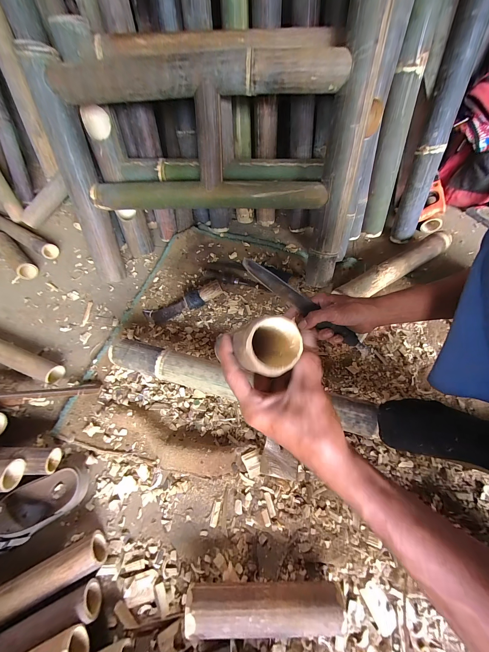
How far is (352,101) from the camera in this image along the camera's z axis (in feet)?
1.533

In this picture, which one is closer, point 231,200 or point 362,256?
point 231,200

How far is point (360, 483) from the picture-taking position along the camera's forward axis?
210mm

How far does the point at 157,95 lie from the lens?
500 millimetres

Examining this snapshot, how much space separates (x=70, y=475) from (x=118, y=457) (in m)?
0.092

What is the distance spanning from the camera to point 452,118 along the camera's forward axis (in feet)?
1.919

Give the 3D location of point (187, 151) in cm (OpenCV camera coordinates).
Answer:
(-16.8, -51.3, 71.3)

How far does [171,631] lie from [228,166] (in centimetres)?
94.4

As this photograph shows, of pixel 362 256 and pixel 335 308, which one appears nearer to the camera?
pixel 335 308

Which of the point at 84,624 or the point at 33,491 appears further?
the point at 33,491

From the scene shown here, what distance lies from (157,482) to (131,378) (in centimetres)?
24.8

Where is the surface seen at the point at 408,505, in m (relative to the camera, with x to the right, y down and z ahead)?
(0.143, 0.156, 0.211)

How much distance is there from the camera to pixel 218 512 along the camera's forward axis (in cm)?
48.1

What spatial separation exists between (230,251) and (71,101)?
1.599ft

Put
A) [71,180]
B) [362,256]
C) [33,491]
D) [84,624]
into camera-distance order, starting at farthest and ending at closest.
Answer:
[362,256] → [71,180] → [33,491] → [84,624]

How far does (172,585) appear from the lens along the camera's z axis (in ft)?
1.416

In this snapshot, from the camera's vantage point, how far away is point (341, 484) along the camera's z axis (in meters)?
0.216

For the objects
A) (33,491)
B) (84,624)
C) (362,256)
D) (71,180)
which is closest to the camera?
(84,624)

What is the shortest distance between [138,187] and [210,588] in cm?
81.3

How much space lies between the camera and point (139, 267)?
0.799 m

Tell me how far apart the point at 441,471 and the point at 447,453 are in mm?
156

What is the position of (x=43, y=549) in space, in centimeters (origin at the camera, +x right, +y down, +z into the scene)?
(-40.7, 45.3, 49.2)

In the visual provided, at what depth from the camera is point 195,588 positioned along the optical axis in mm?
394
